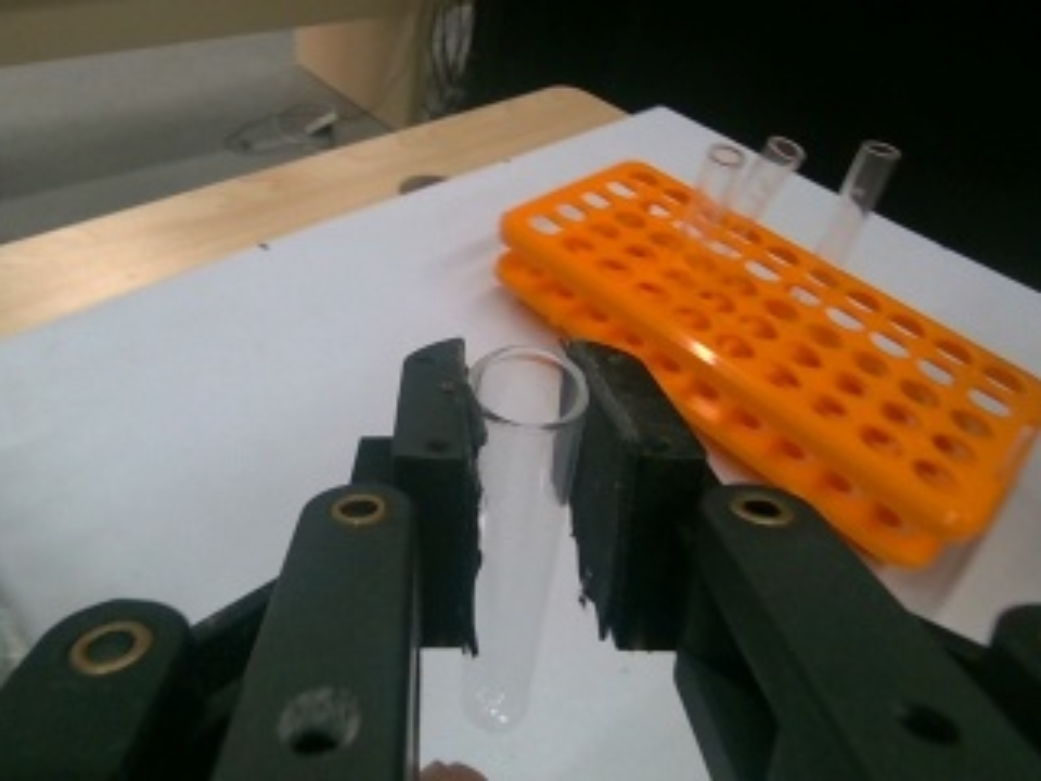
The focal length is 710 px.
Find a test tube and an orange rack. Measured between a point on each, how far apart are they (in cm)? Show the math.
Test tube: pixel (525, 379), depth ≈ 10.1 cm
Orange rack: pixel (844, 395), depth ≈ 29.4 cm
Gap across the image ≈ 15.5 cm
Depth gap = 29.4 - 10.1 = 19.3 cm
Distance = √(gap across the image² + depth gap²) = √(15.5² + 19.3²) = 24.8 cm
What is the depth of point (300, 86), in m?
2.12
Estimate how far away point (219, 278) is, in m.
0.37
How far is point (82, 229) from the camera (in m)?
0.42
